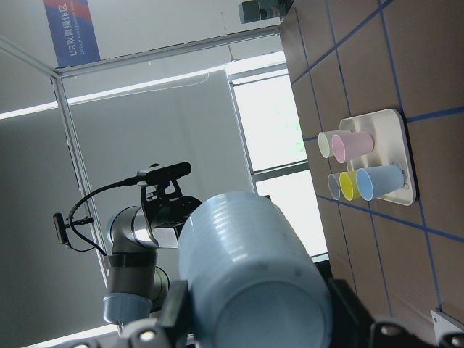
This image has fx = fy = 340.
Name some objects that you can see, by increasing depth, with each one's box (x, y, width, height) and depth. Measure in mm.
gray plastic cup: [178, 192, 155, 156], 120 mm
white plastic tray: [339, 109, 77, 97], 777 mm
pink plastic cup: [332, 131, 42, 32], 831 mm
yellow plastic cup: [339, 170, 22, 31], 869 mm
gray plastic cup: [328, 173, 13, 27], 1096 mm

